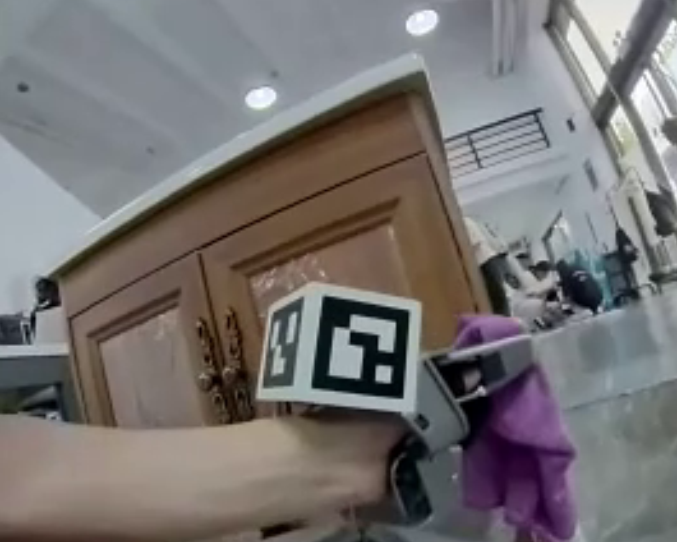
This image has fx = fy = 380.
Give the pixel coordinates of the cloth.
<522, 428>

What is the depth value of the surface at <622, 484> in meters? Digits only.
0.5

How far is the surface at <162, 233> away from the surface at <67, 223> in meters? Digits only.
4.7

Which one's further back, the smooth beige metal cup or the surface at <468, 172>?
Not in the image.

